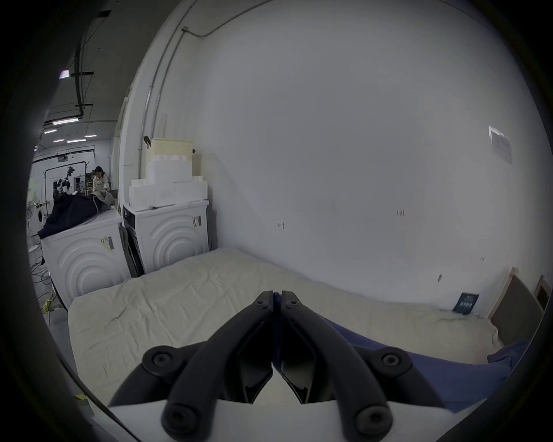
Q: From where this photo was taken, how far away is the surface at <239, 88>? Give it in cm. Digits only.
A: 96.0
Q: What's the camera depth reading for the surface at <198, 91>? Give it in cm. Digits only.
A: 121.0
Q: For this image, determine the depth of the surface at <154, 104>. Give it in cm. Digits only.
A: 112.0
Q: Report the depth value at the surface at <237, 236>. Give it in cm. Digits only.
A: 122.2
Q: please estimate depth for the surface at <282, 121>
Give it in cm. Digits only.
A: 85.0
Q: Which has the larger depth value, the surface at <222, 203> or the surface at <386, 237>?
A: surface at <222, 203>
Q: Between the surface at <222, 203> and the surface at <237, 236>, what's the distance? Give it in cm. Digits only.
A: 29.4
